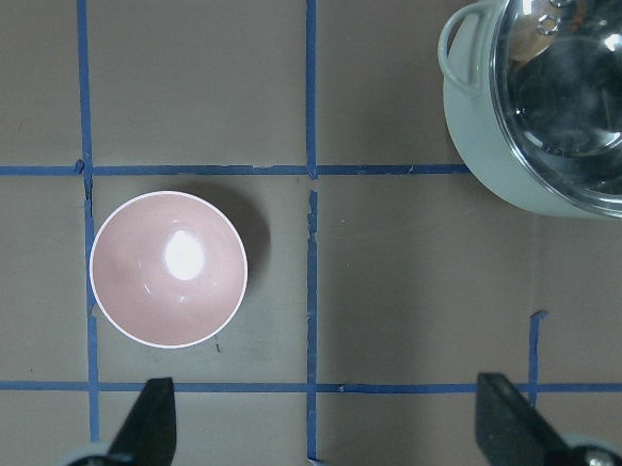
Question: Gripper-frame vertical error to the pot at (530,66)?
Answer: up 6.3 inches

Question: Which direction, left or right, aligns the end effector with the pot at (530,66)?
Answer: right

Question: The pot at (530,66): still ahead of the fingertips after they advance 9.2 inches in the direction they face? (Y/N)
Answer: Y

